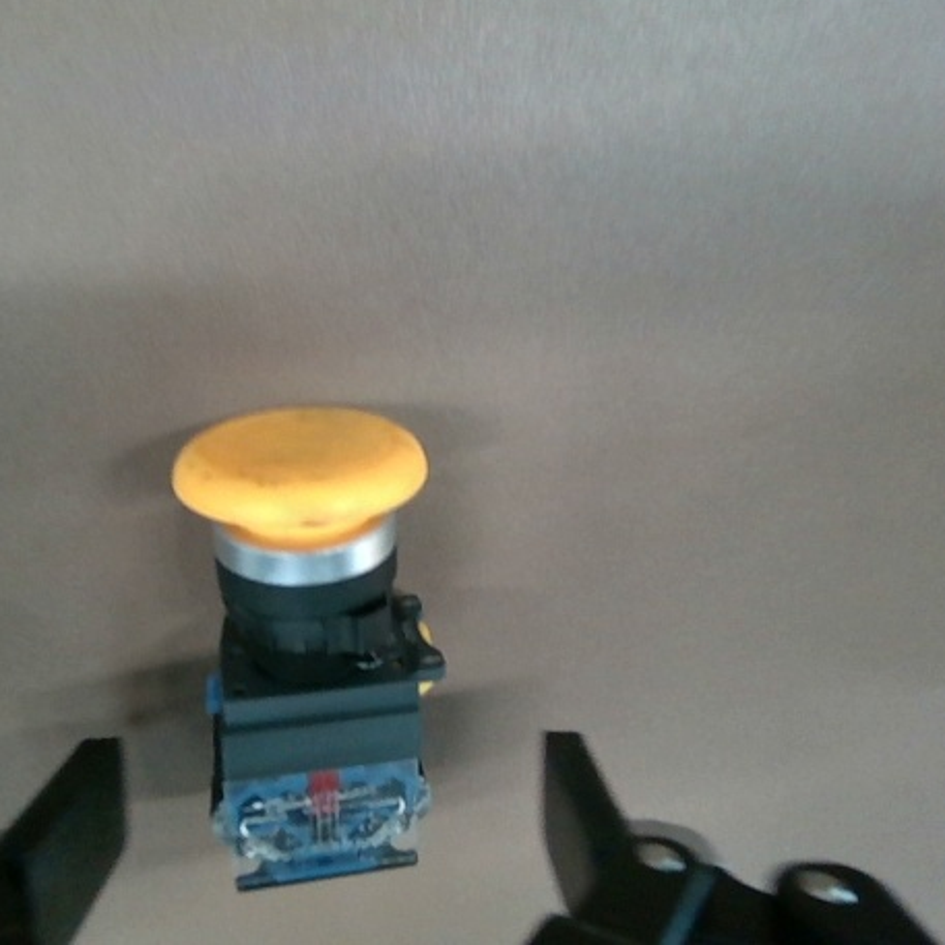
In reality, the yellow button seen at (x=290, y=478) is 0.04 m wide.
